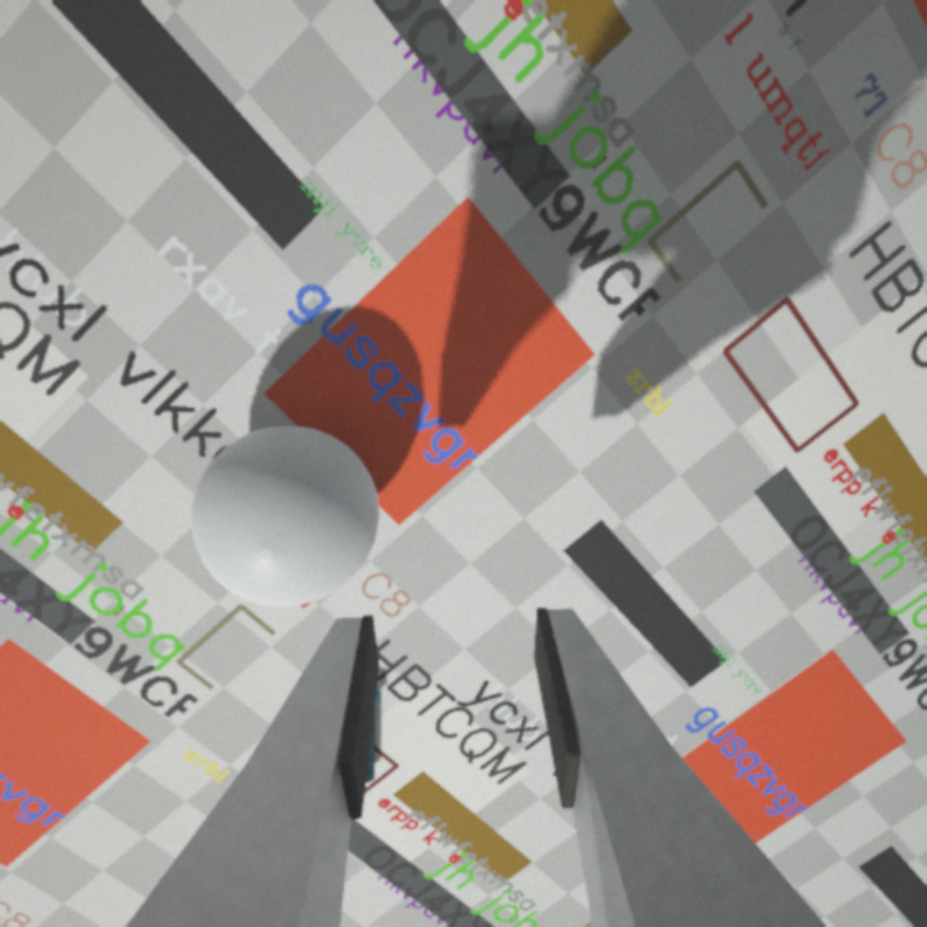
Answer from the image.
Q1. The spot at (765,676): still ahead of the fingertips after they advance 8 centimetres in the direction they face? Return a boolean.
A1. false

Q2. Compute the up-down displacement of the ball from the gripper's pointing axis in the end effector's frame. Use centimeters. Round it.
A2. The gripper's vertical error to the ball, expressed in its own frame, is 2 centimetres up.

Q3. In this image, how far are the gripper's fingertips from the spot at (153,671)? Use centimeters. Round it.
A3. The distance separating the spot at (153,671) from the fingertips is 11 centimetres.

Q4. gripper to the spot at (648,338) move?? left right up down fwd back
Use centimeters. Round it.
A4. For the tool tip to get to the spot at (648,338), move it 5 centimetres to the right, 4 centimetres up and 6 centimetres forward.

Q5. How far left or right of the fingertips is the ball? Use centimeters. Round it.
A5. The off-center distance of the ball from the gripper centerline is 3 centimetres to the left.

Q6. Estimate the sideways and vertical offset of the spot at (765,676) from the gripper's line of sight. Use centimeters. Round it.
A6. The in-plane displacement between the gripper axis and the spot at (765,676) amounts to 10 centimetres to the right and 6 centimetres down.

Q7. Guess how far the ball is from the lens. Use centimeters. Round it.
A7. Looking through the camera, the ball is about 12 centimetres away.

